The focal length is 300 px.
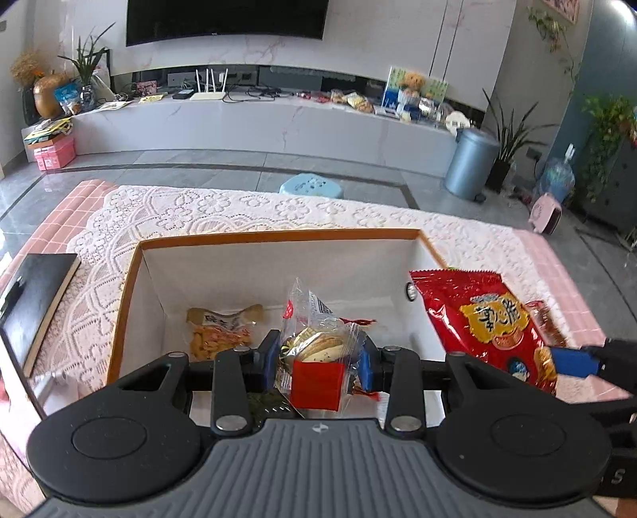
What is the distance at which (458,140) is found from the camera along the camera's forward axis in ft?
4.921

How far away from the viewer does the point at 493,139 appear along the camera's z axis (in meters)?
1.394

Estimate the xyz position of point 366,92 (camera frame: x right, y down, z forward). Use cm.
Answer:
(29.4, -110.6, 164.6)

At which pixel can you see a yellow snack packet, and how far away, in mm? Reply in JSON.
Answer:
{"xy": [219, 331], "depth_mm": 287}

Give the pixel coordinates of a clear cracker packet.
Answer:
(315, 343)

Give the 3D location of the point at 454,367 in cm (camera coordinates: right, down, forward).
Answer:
(4.3, 3.2, 8.4)

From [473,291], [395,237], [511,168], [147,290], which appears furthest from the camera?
[511,168]

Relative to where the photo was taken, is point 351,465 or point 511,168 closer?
point 351,465

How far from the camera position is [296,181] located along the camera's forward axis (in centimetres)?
111.6

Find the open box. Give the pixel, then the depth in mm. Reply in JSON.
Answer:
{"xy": [279, 236], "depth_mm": 278}

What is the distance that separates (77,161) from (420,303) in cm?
216.6

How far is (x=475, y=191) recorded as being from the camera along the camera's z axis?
156.4 cm

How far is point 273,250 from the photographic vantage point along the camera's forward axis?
0.287m

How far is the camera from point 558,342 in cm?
35.8

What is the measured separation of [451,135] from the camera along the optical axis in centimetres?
153.0

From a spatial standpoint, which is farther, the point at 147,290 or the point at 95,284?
the point at 95,284

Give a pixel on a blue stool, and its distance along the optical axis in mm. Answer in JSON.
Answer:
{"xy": [311, 185], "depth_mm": 1097}

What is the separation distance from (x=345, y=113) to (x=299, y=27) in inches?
22.85

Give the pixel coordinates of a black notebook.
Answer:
[32, 303]

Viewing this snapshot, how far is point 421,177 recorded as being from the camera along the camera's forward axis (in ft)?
5.559

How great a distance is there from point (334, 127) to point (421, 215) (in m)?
1.180

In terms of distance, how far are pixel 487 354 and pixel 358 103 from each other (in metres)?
1.707
